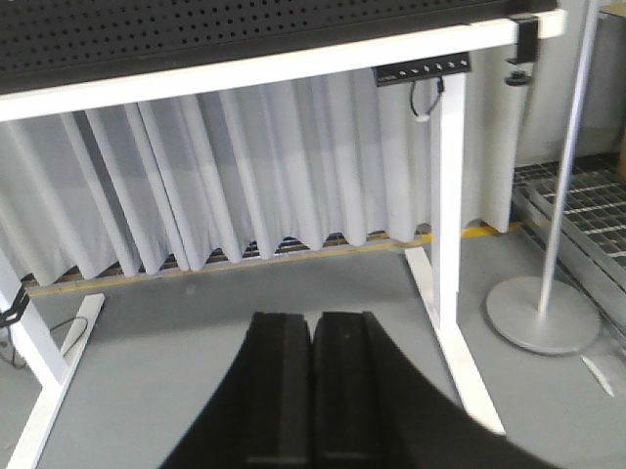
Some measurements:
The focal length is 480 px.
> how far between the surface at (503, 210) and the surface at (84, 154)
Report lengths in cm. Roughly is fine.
130 centimetres
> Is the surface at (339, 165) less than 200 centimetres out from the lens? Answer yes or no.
yes
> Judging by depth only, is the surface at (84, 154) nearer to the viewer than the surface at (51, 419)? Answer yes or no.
no
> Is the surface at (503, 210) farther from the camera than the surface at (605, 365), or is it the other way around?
the surface at (503, 210)
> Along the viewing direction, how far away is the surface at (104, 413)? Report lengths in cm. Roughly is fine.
122 centimetres
